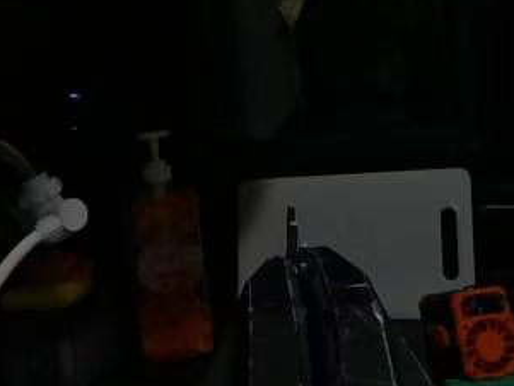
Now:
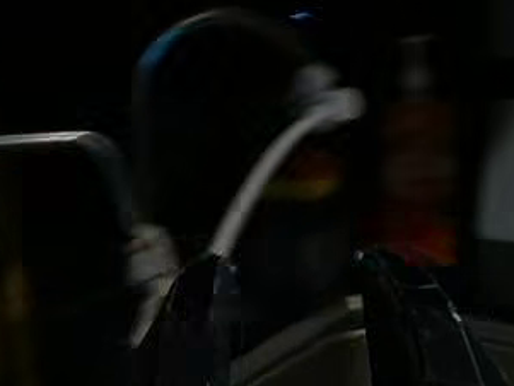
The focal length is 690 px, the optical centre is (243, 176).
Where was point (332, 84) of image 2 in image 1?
[55, 196]
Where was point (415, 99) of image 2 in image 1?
[158, 193]
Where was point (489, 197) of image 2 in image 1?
[244, 274]
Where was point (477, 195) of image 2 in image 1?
[233, 274]
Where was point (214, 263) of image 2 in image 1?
on the gripper
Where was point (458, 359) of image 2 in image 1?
on the gripper
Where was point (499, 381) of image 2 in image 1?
on the gripper
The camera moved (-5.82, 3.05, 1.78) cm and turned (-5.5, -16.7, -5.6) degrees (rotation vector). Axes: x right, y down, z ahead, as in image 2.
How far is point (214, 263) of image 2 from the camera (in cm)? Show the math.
Match in image 1: it moves with the camera, so can't triangulate
Depth by eye ≈ 9.8 cm
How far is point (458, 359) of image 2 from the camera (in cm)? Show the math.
Match in image 1: it moves with the camera, so can't triangulate
Depth by eye ≈ 7.8 cm
